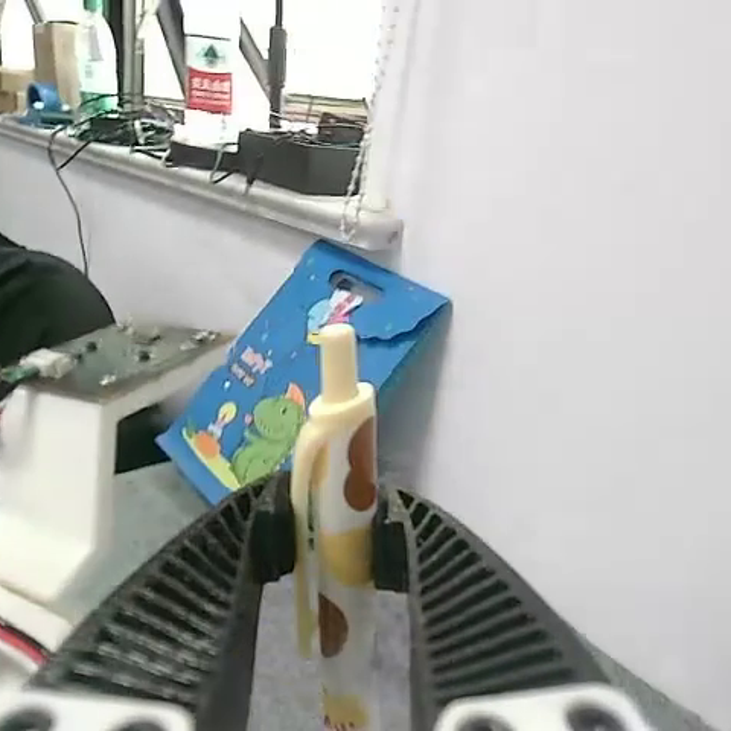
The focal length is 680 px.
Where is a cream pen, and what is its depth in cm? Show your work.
Position in the image: (334, 457)
Endpoints: (296, 528), (371, 527)
Size in pixels = √((371 − 296)² + (528 − 527)²) = 75 px
True size ≈ 1.3 cm
Distance from the camera = focal length × true size ÷ size in pixels = 680 × 1.3 ÷ 75 = 11.8 cm
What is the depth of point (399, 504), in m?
0.120
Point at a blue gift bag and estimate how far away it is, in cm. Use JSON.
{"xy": [236, 433], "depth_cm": 59.0}
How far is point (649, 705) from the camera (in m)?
0.460
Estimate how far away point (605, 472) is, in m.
0.483
